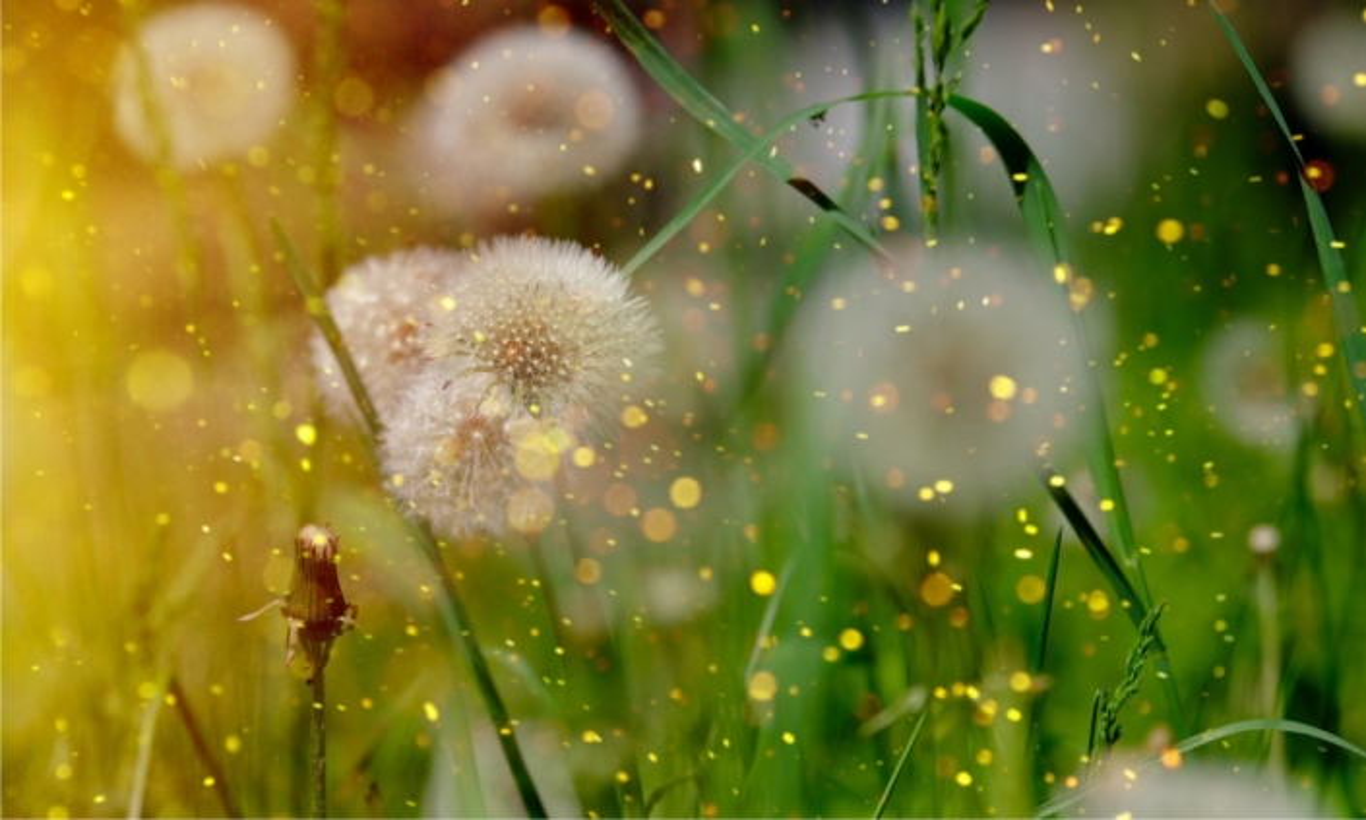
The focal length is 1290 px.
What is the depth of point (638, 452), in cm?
21.7
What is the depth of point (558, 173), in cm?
22.6
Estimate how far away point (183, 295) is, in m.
0.230
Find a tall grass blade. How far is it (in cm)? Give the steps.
Location: (1095, 415)
Endpoints: (996, 113), (1182, 735)
Span in pixels = √((1182 - 996)² + (735 - 113)²) = 649 px
Physical span ≈ 10.4 cm
Distance = focal length · physical span / span in pixels = 1290 · 10.4 / 649 = 20.7 cm
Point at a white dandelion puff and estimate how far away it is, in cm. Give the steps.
Location: (942, 378)
Endpoints: (801, 375), (1080, 380)
Span in pixels = √((1080 - 801)² + (380 - 375)²) = 279 px
Physical span ≈ 4.6 cm
Distance = focal length · physical span / span in pixels = 1290 · 4.6 / 279 = 21.3 cm
